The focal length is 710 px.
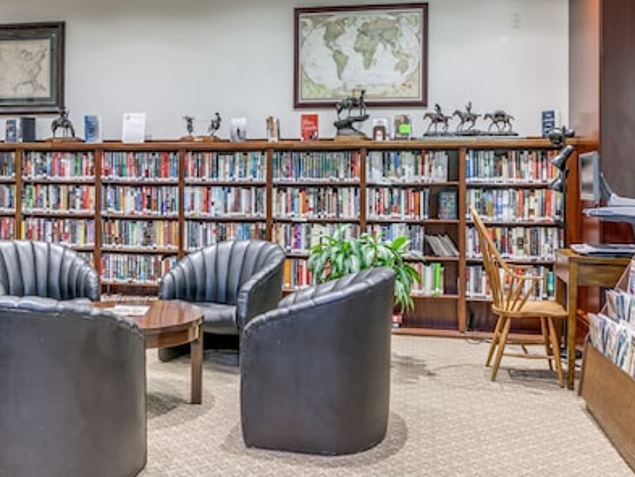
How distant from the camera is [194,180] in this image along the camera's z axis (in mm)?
6439

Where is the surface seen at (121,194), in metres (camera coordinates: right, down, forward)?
(-1.86, -0.41, 6.58)

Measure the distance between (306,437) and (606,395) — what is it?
5.19 feet

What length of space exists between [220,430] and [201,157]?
3275mm

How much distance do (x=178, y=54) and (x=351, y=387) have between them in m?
4.48

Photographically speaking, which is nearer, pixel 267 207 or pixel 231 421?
pixel 231 421

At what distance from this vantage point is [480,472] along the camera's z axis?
3364mm

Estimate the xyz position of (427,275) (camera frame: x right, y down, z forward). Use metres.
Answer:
(0.94, 0.31, 6.28)

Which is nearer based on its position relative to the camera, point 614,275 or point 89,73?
point 614,275

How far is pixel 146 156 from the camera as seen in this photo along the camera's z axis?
651 centimetres

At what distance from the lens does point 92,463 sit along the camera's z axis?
2.73 meters

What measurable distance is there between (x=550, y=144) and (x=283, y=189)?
7.43ft

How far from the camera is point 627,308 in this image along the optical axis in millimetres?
3611

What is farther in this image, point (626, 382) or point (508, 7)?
point (508, 7)

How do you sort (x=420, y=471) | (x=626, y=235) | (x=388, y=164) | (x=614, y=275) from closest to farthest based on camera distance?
(x=420, y=471) < (x=614, y=275) < (x=626, y=235) < (x=388, y=164)

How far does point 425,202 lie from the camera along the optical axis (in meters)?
6.27

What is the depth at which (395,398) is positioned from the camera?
444cm

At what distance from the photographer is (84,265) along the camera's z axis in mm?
5077

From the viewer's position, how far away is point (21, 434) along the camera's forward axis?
2.55 meters

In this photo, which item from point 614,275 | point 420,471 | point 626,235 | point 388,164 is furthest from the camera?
point 388,164

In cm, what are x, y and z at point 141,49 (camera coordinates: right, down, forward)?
(-176, -189, 681)

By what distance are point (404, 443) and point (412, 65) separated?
12.6 ft

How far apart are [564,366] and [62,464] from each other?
3.88 m
